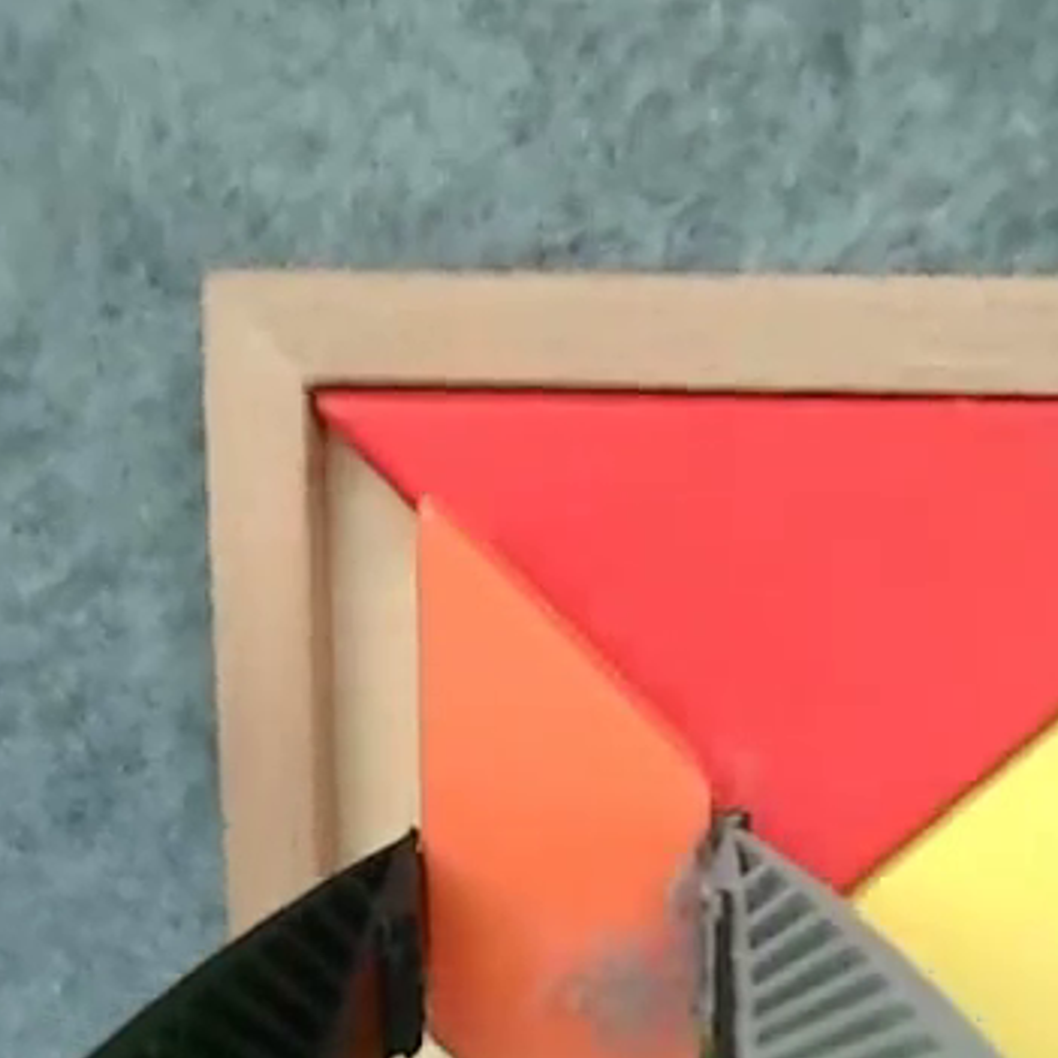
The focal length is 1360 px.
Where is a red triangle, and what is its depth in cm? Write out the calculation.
Pixel: (860, 592)
Opposite edges: (854, 881), (862, 402)
Apparent size = √((862 − 854)² + (881 − 402)²) = 479 px
Actual size ≈ 4.5 cm
Distance from the camera = focal length × actual size / apparent size = 1360 × 4.5 / 479 = 12.8 cm
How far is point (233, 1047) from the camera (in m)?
0.10
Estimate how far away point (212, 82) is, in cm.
13.0
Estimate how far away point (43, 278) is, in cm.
13.6
